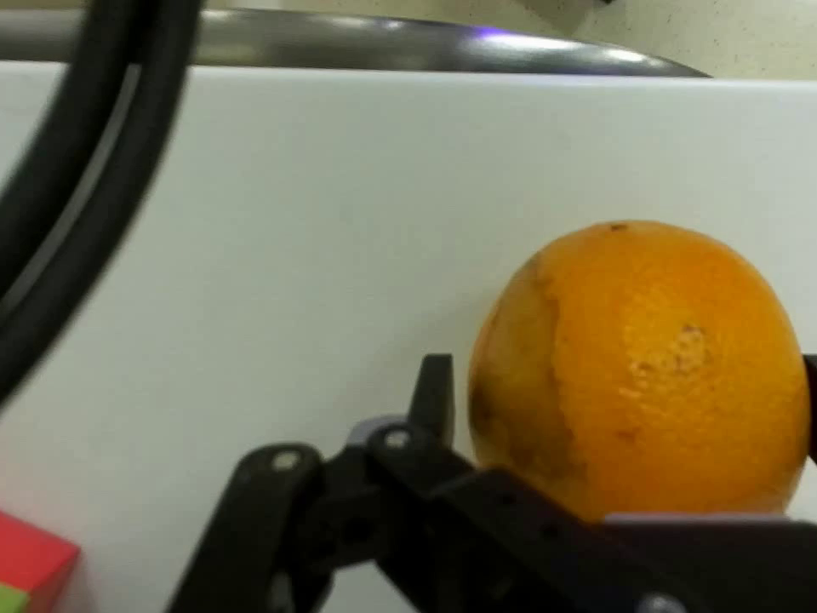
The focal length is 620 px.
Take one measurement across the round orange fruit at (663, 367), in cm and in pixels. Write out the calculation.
Physical size ≈ 7.7 cm
Edges: (469, 377), (803, 361)
Size in the image = √((803 - 469)² + (377 - 361)²) = 334 px
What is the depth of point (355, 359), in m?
0.205
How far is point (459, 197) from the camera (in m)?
0.196
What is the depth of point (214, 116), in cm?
19.1
